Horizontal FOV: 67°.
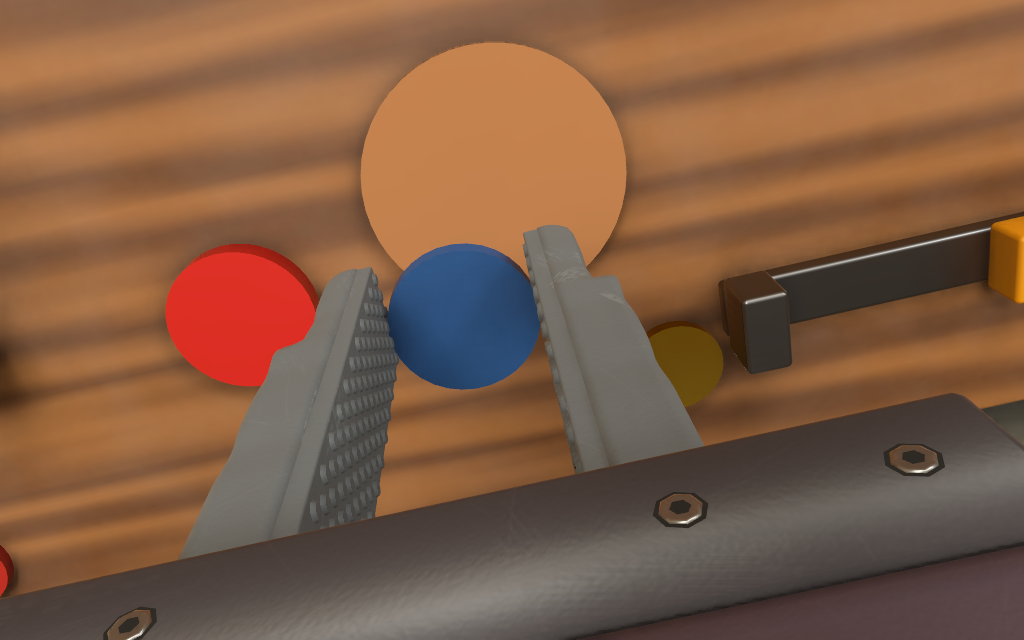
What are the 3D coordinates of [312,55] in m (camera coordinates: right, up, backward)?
(-0.064, 0.084, -0.246)

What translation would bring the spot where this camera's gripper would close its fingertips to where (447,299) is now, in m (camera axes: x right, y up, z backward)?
(-0.002, -0.001, 0.005)

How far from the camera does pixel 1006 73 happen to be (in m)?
0.263

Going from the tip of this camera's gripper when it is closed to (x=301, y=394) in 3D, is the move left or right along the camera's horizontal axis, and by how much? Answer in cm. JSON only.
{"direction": "left", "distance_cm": 2.2}

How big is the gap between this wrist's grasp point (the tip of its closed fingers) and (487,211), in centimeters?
8.7

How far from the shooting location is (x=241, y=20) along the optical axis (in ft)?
0.790

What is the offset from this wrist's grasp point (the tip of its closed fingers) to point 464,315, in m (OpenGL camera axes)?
(0.002, -0.005, 0.003)

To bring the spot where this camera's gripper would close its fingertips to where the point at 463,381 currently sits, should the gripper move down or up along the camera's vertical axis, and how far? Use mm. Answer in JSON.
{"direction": "down", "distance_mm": 21}

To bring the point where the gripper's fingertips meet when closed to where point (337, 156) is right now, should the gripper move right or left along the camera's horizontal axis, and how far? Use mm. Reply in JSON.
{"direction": "left", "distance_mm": 46}

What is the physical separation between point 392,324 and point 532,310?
33 mm

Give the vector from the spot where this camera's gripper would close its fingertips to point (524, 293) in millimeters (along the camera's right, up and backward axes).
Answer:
(16, 0, 4)

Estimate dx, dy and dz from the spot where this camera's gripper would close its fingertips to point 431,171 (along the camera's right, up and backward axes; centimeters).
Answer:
(-1.4, 4.4, -7.4)

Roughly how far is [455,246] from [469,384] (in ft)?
0.114

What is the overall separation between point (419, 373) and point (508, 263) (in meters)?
0.035

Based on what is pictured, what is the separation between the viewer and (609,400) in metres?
0.105

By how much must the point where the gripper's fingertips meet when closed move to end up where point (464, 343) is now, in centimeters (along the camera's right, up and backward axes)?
(0.1, -1.2, 0.0)

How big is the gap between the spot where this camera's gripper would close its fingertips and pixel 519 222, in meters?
0.089

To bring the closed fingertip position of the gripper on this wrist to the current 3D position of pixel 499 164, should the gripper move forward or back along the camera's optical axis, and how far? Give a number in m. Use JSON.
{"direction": "forward", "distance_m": 0.075}

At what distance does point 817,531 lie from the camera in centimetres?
6.3

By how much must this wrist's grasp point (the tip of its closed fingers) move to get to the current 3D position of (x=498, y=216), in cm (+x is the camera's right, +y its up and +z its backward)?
(0.8, 3.0, -8.2)
